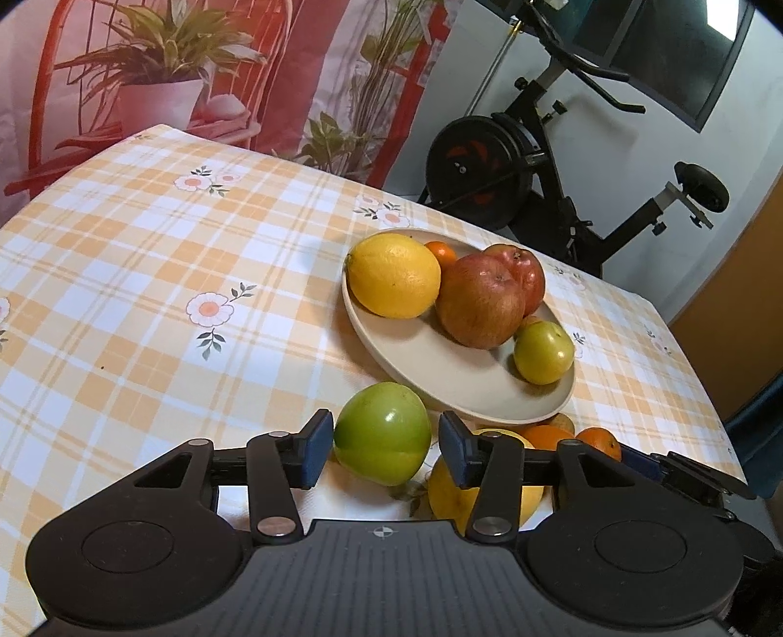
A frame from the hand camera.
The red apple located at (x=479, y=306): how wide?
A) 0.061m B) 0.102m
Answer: A
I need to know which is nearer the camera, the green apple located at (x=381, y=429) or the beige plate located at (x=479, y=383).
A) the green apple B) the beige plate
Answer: A
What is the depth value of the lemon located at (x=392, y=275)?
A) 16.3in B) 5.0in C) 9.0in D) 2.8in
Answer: C
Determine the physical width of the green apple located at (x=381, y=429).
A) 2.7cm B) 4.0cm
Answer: B
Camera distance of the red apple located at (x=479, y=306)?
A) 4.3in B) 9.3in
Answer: B
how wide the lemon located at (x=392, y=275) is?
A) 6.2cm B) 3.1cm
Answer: A
